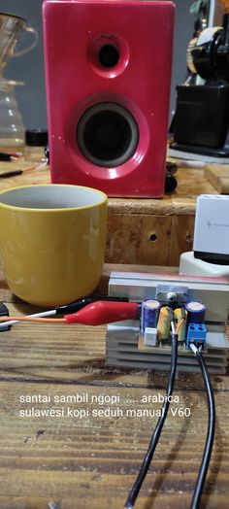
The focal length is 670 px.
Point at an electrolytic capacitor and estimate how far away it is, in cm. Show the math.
Location: (149, 314)
Endpoints: (143, 333), (152, 300)
Apparent span = √((152 - 143)² + (333 - 300)²) = 34 px
Real span ≈ 2.1 cm
Depth = focal length × real span / apparent span = 670 × 2.1 / 34 = 41.4 cm
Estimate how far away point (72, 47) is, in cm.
56.8
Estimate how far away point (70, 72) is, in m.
0.575
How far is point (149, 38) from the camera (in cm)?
56.3
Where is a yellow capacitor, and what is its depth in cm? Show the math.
Location: (180, 322)
Endpoints: (180, 308), (181, 340)
Apparent span = √((181 - 180)² + (340 - 308)²) = 32 px
Real span ≈ 1.9 cm
Depth = focal length × real span / apparent span = 670 × 1.9 / 32 = 39.8 cm
